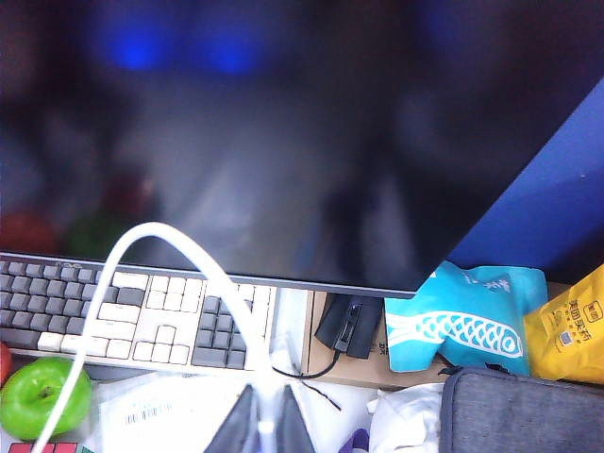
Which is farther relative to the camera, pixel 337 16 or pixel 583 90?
pixel 583 90

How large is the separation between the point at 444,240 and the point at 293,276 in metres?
0.131

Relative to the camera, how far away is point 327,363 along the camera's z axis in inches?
19.86

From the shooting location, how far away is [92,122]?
0.227 metres

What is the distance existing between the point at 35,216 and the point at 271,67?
22.0 cm

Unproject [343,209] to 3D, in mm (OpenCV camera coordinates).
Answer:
(25, -10, 289)

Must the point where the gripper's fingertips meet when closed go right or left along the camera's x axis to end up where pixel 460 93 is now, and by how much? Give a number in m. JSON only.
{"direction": "right", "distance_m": 0.081}

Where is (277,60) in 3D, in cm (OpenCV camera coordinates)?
(-1.3, -7.4, 19.3)

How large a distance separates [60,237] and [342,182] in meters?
0.224

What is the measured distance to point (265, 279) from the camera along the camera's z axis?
38.1 cm

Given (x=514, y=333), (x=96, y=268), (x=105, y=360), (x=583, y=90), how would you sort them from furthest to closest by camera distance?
(x=514, y=333), (x=105, y=360), (x=96, y=268), (x=583, y=90)

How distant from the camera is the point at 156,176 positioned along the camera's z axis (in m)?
0.265

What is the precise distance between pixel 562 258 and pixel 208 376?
0.471m

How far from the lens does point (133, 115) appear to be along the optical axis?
0.731 feet

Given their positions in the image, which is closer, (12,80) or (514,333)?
(12,80)

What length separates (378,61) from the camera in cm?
19.2

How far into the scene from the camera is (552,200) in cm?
46.8

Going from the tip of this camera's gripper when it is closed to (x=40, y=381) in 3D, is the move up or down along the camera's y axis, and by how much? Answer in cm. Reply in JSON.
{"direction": "down", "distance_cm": 11.3}

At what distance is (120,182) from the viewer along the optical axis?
27.1cm

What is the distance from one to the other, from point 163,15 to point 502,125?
168 mm

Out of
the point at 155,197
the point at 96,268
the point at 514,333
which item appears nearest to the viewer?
the point at 155,197

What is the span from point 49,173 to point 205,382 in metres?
0.310

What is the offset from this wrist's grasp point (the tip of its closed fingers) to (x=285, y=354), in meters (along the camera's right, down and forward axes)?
(-0.018, 0.120, 0.427)

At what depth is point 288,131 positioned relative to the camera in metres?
0.229

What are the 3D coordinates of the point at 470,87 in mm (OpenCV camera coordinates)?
(76, -64, 201)

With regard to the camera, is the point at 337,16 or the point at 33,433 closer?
the point at 337,16

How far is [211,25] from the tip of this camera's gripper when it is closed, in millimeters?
150
